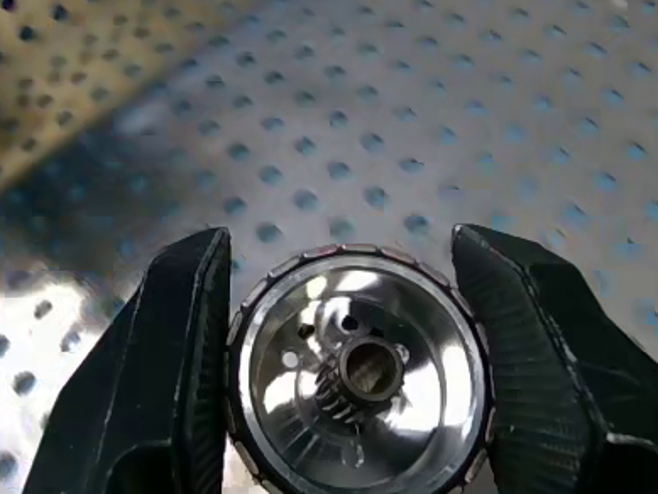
| extra depth of pixel <16, 422> over pixel <347, 381> | 8.3 centimeters |
| less depth (pixel <511, 254> vs pixel <638, 142>) | Pixel <511, 254> |
| pixel <638, 142> ↔ pixel <511, 254> distance | 13.4 centimeters |
| pixel <85, 239>–pixel <254, 249> distance | 5.2 centimeters |
